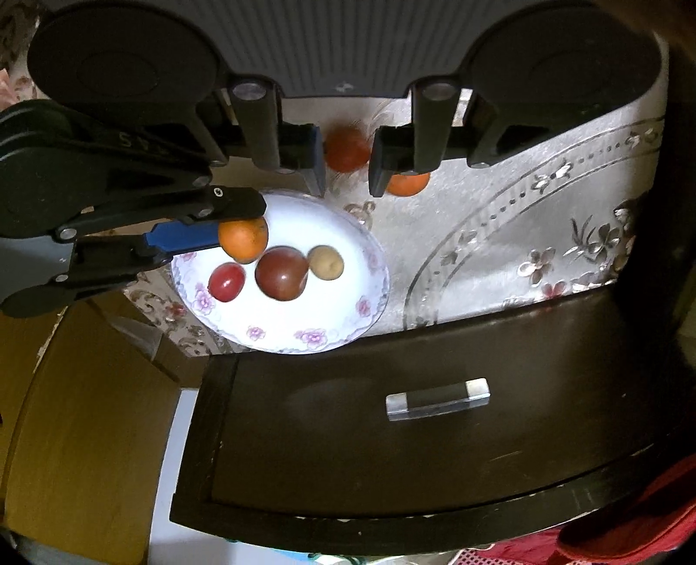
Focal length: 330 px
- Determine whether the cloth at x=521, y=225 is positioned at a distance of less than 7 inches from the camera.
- no
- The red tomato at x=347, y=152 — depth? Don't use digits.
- eight inches
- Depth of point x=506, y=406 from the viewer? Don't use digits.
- nine inches
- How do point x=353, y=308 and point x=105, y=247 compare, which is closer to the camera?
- point x=105, y=247
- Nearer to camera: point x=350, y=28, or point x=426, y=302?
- point x=350, y=28
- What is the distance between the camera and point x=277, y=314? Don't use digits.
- twelve inches
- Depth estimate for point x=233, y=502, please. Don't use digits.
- nine inches
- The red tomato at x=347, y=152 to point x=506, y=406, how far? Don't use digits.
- ten inches
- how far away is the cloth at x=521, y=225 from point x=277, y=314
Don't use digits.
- ten inches
